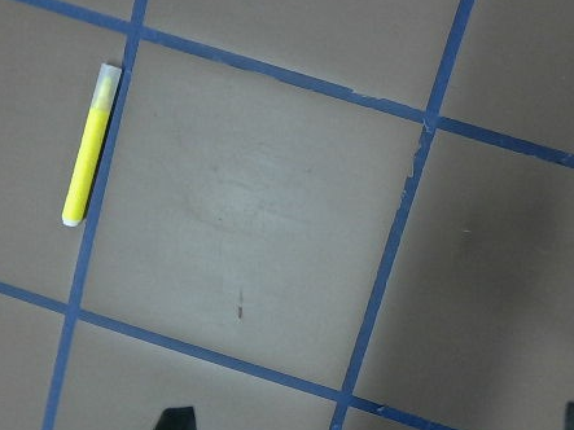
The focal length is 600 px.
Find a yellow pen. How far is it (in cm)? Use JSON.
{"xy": [109, 75], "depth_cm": 46.9}
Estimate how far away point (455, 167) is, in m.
0.462
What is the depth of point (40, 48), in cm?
48.1
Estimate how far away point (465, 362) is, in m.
0.485
